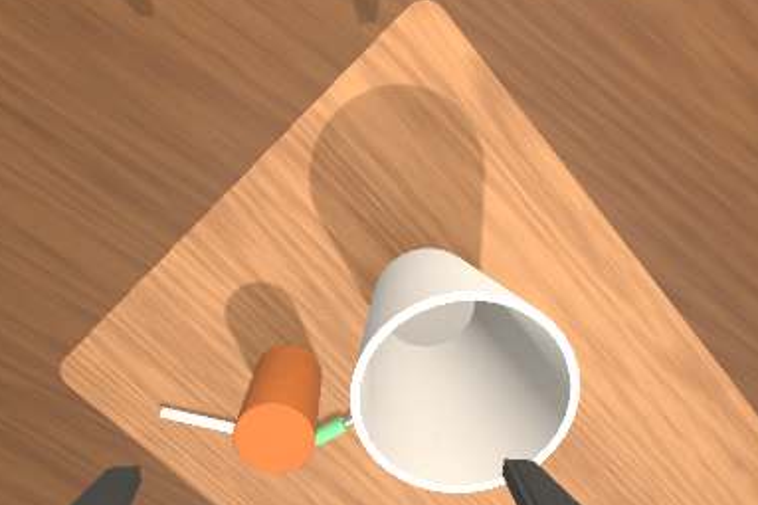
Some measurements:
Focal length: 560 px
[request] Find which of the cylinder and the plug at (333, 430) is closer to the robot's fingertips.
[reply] The cylinder
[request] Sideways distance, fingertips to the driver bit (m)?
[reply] Left by 0.070 m
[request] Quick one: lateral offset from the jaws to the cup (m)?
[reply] Right by 0.064 m
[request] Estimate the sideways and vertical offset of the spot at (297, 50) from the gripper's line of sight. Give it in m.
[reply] Left by 0.009 m, then up by 0.093 m
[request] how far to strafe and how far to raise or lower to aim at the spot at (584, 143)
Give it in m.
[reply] Right by 0.122 m, then up by 0.054 m
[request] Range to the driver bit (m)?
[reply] ~0.311 m
